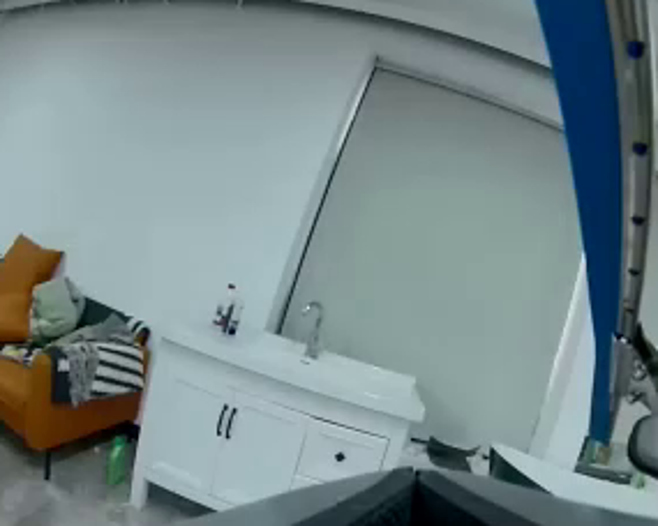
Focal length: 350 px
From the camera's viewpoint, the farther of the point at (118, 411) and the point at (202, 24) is the point at (202, 24).
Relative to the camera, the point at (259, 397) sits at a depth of 121 centimetres.
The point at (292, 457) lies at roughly 116 centimetres from the camera.
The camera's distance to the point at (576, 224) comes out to 176 centimetres.
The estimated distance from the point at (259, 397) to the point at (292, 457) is 25 centimetres.
